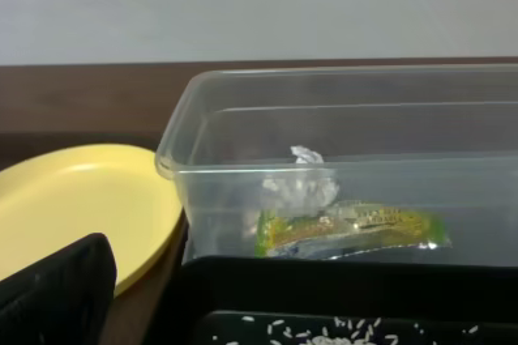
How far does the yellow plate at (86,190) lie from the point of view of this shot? 36.9 centimetres
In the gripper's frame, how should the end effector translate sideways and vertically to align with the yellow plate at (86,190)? Left 20.0 centimetres; down 14.1 centimetres
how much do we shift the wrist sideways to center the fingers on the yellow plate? Left 20.0 centimetres
